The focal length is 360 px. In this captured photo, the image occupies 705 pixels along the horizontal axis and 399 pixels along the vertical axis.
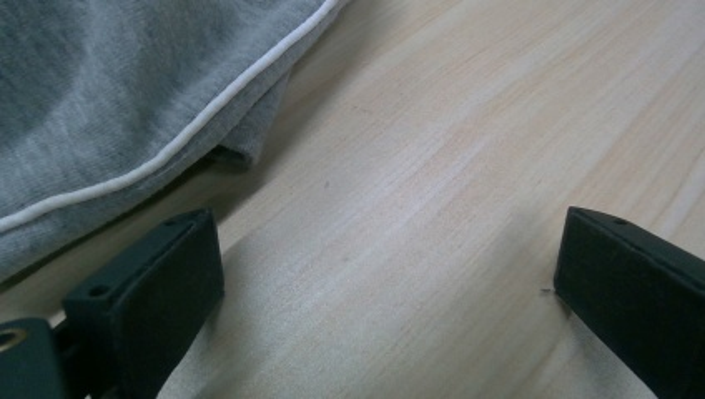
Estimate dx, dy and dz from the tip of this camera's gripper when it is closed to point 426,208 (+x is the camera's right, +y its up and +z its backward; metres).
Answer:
(0.013, 0.005, 0.002)

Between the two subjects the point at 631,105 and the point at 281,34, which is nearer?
the point at 281,34

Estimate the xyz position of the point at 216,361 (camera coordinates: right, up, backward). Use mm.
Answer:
(-34, -41, -91)

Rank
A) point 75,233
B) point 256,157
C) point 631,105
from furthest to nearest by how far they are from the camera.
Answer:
point 631,105 > point 256,157 > point 75,233

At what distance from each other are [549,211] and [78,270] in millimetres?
140

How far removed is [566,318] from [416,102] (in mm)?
83

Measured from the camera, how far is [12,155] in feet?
0.264

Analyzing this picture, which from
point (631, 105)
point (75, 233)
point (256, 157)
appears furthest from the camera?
point (631, 105)

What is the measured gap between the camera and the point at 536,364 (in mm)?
92

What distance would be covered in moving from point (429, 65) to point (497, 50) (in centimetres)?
3.0

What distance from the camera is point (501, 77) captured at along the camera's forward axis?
13.7 cm

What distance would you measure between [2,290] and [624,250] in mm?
152

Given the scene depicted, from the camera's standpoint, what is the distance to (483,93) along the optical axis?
5.23 inches

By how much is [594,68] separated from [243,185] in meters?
0.139

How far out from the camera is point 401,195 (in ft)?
0.372

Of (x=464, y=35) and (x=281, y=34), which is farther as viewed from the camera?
(x=464, y=35)

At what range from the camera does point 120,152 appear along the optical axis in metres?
0.085

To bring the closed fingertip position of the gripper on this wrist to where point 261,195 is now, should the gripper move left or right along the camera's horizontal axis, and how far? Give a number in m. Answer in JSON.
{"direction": "left", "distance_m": 0.038}

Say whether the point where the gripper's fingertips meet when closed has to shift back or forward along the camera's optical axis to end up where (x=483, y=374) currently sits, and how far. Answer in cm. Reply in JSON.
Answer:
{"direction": "back", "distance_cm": 2.3}

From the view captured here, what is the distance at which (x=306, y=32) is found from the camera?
11.0 cm

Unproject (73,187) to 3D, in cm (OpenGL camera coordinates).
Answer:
(-6.5, 0.3, -8.3)

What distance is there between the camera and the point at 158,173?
0.296 ft

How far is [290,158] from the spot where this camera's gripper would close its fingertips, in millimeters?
37

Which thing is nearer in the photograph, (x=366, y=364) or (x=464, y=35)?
(x=366, y=364)

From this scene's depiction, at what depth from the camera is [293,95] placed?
0.131 meters

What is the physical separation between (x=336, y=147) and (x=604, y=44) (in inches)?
4.74

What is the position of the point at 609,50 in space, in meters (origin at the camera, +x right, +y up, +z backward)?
(0.104, 0.060, -0.145)
